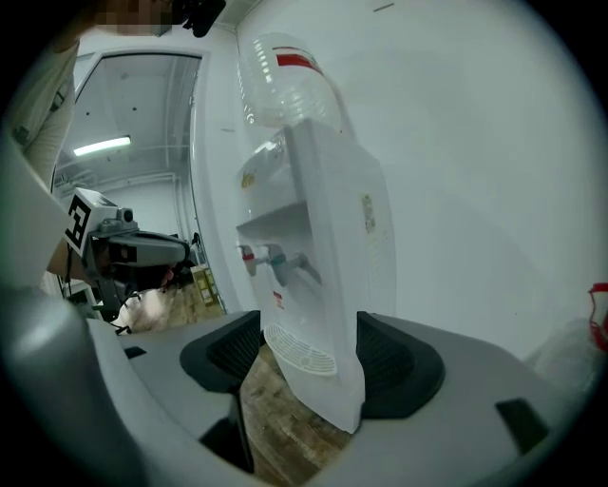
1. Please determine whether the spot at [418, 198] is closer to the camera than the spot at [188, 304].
yes
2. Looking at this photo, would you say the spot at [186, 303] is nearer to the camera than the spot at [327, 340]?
no
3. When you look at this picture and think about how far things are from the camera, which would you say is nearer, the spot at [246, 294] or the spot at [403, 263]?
The spot at [403, 263] is closer.
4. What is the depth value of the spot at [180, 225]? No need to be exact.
Depth: 3165 millimetres.
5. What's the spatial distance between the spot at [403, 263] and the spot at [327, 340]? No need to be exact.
Estimated: 276 millimetres.
